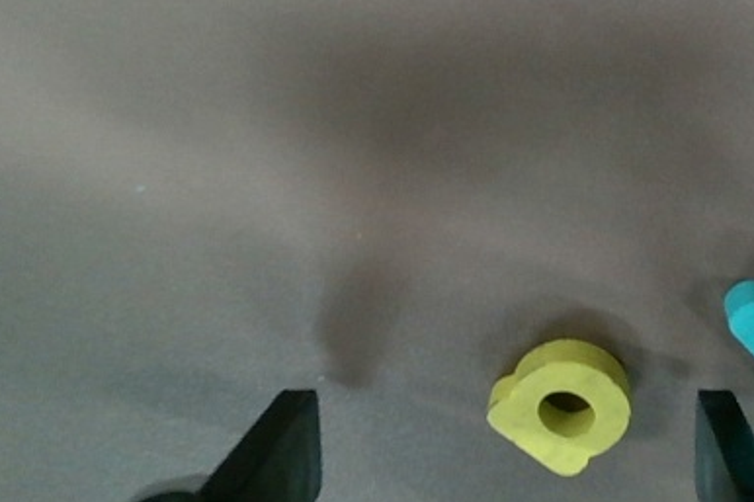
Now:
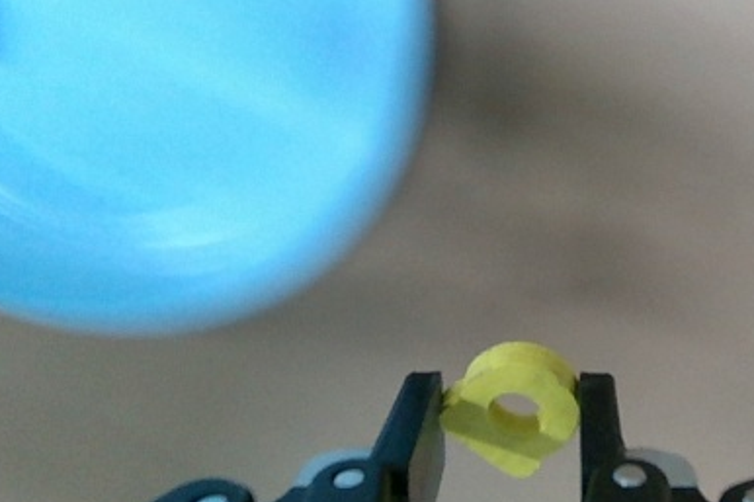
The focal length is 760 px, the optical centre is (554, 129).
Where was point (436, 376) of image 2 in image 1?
on the gripper
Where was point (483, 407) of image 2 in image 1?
moved
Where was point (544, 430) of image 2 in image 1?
moved
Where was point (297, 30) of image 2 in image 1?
out of view
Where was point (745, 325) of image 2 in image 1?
out of view
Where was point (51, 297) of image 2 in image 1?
out of view
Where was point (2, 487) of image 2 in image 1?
out of view
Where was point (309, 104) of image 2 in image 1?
out of view
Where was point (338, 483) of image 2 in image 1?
on the gripper
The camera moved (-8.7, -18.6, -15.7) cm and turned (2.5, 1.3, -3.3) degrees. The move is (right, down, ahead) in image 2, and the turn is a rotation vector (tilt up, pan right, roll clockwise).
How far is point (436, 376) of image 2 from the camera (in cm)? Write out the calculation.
Match in image 1: it moves with the camera, so can't triangulate
Depth ~ 15.9 cm
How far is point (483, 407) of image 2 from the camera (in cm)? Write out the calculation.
Match in image 1: it moved, so can't triangulate
Depth ~ 15.0 cm
